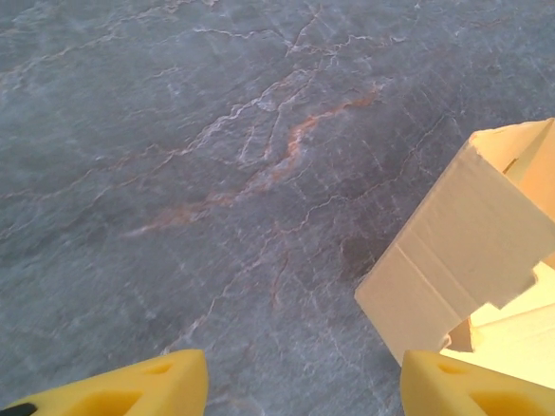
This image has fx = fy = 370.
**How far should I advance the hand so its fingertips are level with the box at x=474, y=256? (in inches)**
1.4 inches

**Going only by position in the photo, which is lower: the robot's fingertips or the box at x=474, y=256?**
The robot's fingertips

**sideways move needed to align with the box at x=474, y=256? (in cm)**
Right: 5.5 centimetres

